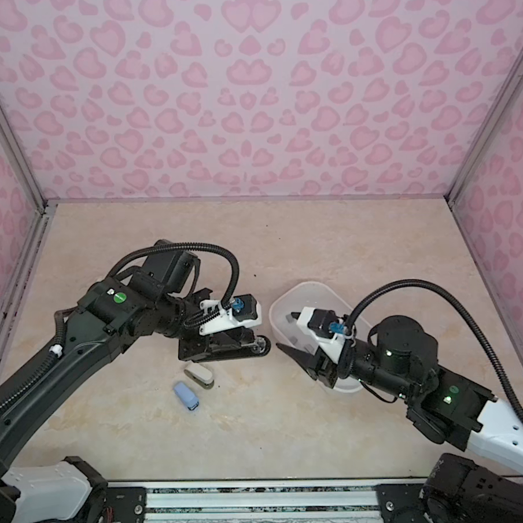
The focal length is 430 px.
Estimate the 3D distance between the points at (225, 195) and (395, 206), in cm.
47.9
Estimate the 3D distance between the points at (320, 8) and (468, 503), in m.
0.90
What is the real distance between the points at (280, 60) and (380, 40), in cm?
21.7
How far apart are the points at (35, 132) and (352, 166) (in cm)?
83.9
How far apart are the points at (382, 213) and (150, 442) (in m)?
0.83
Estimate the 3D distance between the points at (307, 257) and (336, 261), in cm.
7.4
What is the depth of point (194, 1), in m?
0.87
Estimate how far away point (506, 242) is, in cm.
105.6
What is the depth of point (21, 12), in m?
0.88
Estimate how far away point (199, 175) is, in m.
1.21
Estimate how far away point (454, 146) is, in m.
1.13
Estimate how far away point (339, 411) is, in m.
0.86
